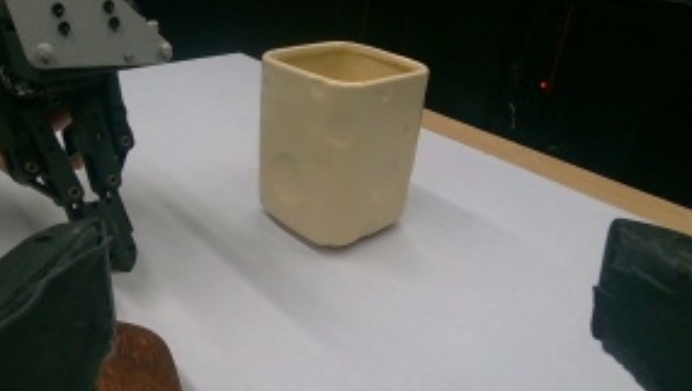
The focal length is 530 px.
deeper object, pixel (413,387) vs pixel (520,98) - Pixel (520,98)
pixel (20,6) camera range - 19.7 cm
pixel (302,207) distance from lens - 32.4 cm
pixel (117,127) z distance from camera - 26.8 cm
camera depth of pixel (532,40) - 196.2 cm
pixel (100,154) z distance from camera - 26.2 cm
